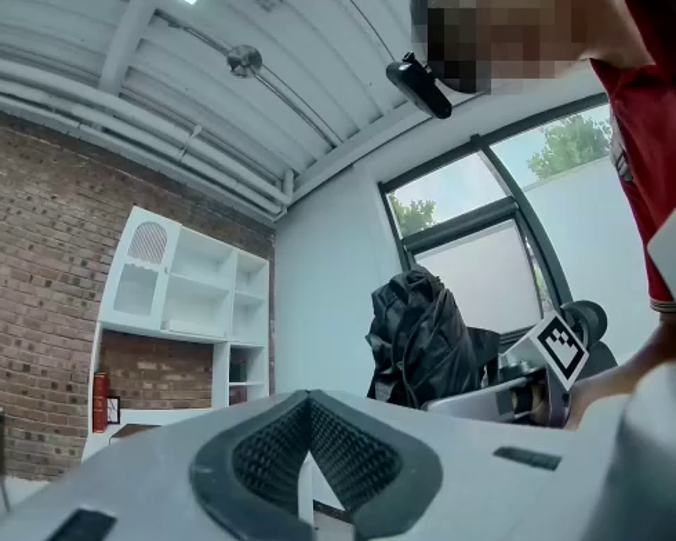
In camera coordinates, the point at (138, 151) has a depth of 41 inches.
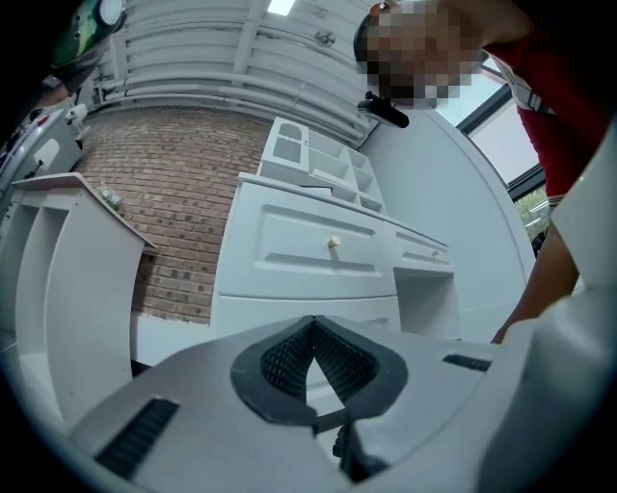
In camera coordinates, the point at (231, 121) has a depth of 48 inches.
